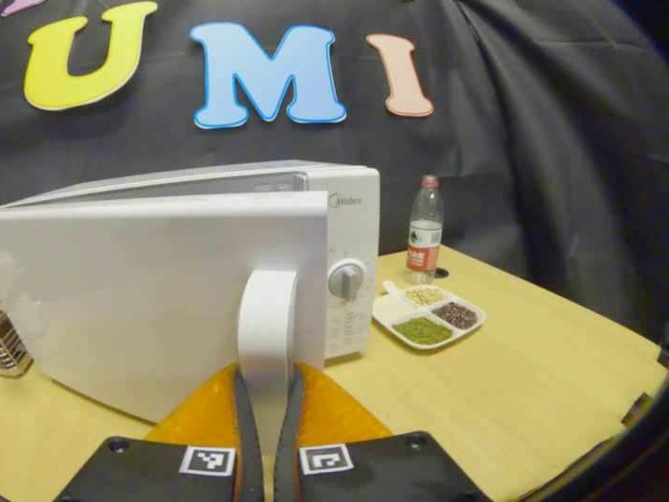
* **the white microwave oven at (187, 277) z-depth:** 14.0 centimeters.
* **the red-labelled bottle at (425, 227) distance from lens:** 55.5 centimeters.
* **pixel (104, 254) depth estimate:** 13.5 centimeters.
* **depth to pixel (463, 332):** 42.6 centimeters.
